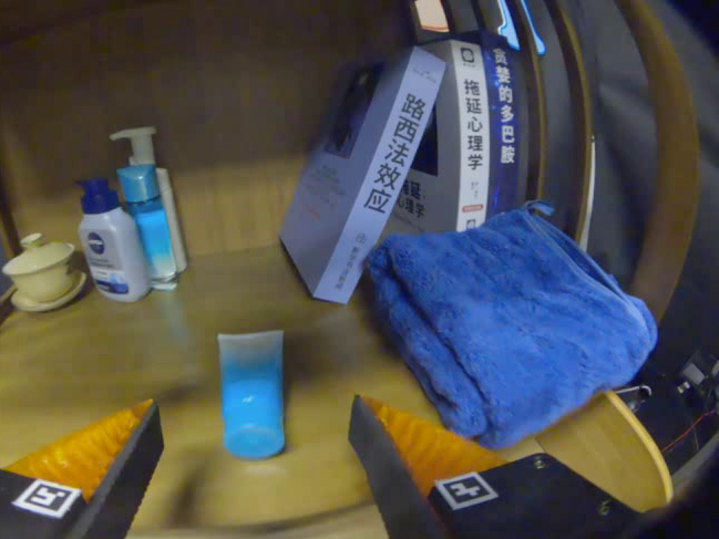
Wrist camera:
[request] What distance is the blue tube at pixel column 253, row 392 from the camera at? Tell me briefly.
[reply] The blue tube at pixel column 253, row 392 sits about 17.3 cm away.
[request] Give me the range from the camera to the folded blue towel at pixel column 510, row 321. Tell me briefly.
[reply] About 18.8 cm from the camera.
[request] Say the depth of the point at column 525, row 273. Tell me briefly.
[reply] The point at column 525, row 273 sits about 23.9 cm away.
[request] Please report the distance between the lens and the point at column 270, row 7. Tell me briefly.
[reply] 29.9 cm, roughly.
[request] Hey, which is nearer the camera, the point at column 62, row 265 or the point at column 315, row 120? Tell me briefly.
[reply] Looks like the point at column 62, row 265.
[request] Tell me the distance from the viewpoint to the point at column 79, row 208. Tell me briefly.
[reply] The camera is 31.3 cm from the point at column 79, row 208.
